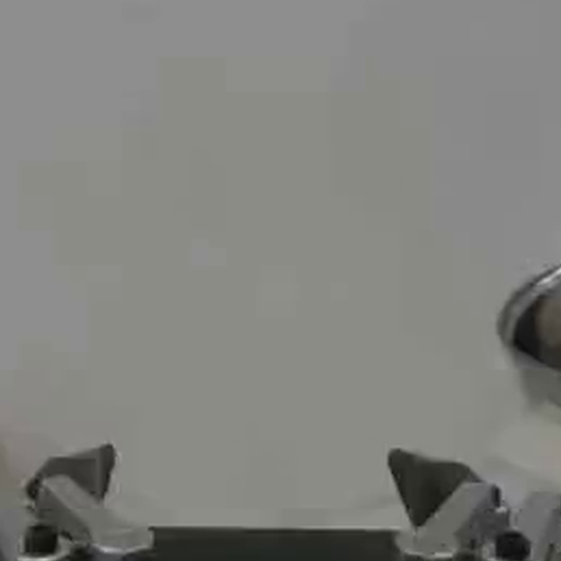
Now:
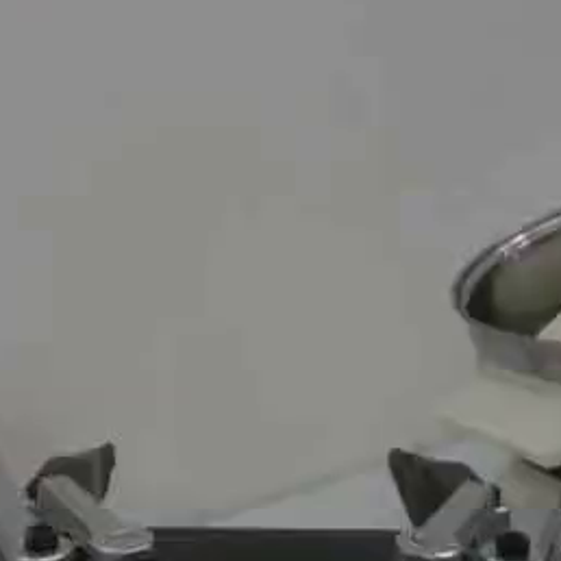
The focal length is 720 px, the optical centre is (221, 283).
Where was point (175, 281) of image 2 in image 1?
[204, 304]
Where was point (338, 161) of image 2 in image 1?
[372, 187]
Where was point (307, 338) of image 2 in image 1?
[337, 364]
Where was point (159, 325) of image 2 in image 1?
[187, 347]
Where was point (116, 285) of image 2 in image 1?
[145, 307]
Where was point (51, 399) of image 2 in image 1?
[76, 419]
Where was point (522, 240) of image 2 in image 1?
out of view
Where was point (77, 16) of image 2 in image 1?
[113, 37]
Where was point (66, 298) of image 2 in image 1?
[94, 319]
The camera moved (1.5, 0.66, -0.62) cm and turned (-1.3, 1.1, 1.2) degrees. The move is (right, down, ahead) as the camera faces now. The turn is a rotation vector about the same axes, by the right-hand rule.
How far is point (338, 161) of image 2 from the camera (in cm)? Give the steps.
Match in image 1: (372, 187)
Lens distortion: small
Without the rotation = (372, 187) rotated by (1.3, -1.1, -1.2) degrees = (356, 168)
Parallax in x = 356 - 338 = 18 px
Pixels from centre = 356 - 221 = 135 px
Depth = (focal length · move right - pixels from centre · move ahead) / parallax = (720 · 1.5 - 135 · (-0.62)) / 18 = (1080 - (-83.7)) / 18 = 1163.7 / 18 = 64.7 cm
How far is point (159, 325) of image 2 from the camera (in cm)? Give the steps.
Match in image 1: (187, 347)
Lens distortion: small
Without the rotation = (187, 347) rotated by (1.3, -1.1, -1.2) degrees = (174, 331)
Parallax in x = 174 - 159 = 15 px
Pixels from centre = 174 - 221 = -47 px
Depth = (focal length · move right - pixels from centre · move ahead) / parallax = (720 · 1.5 - (-47) · (-0.62)) / 15 = (1080 - 29.14) / 15 = 1050.86 / 15 = 70.1 cm
